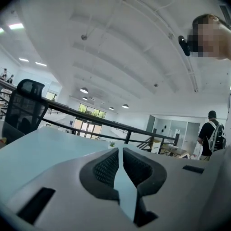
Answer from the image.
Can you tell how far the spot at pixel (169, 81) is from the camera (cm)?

The depth is 255.3 cm.

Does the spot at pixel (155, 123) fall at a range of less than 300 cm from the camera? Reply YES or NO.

NO

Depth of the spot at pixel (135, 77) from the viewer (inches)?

135.4 in or so.

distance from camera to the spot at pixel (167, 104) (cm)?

That's 361.4 cm.

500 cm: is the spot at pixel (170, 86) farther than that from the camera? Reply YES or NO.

NO

